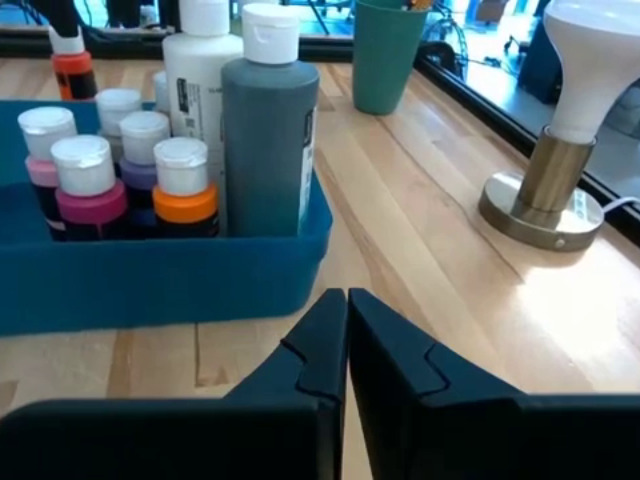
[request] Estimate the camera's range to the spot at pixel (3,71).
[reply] 22.1 in
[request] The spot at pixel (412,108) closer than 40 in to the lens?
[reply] yes
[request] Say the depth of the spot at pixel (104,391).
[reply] 8.6 in
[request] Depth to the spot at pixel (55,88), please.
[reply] 20.8 in
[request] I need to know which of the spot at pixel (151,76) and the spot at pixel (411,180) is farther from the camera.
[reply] the spot at pixel (151,76)
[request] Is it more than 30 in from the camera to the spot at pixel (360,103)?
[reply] no
